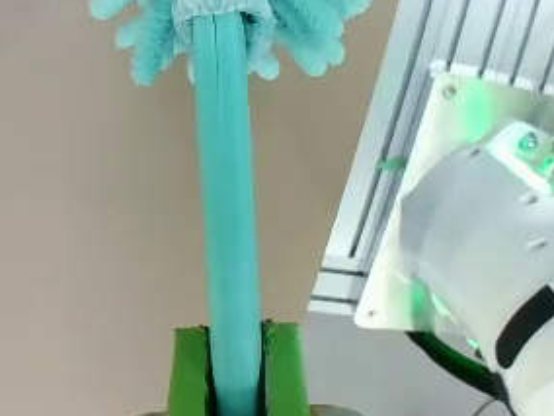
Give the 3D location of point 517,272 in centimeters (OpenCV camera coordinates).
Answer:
(16.0, 4.4, 45.2)

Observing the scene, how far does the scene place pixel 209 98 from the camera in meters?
0.12

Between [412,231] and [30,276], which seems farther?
[412,231]

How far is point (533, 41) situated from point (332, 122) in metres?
0.25

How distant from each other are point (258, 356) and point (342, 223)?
465mm

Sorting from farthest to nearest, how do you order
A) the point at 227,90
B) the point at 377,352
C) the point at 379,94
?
the point at 377,352
the point at 379,94
the point at 227,90

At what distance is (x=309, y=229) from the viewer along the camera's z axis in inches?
16.61

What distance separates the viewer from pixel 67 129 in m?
0.37

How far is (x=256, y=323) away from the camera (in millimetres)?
130

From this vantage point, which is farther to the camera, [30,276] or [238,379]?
[30,276]

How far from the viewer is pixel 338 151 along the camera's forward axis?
0.40 meters

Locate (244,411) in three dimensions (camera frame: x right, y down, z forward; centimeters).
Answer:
(-0.5, 3.8, 12.9)

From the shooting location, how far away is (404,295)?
2.055 ft

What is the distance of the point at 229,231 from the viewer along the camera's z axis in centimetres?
12.6

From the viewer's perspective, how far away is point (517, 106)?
0.55 metres

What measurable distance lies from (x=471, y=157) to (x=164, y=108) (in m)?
0.28

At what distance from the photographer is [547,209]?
19.10 inches

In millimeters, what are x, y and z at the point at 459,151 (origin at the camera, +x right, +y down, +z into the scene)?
(148, -44, 560)

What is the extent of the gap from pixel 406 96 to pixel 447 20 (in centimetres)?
6.8

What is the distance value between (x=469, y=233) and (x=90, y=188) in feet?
0.92

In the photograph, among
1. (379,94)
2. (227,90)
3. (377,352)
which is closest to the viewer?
(227,90)

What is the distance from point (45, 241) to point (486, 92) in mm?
352

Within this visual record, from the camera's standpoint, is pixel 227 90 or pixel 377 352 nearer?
pixel 227 90
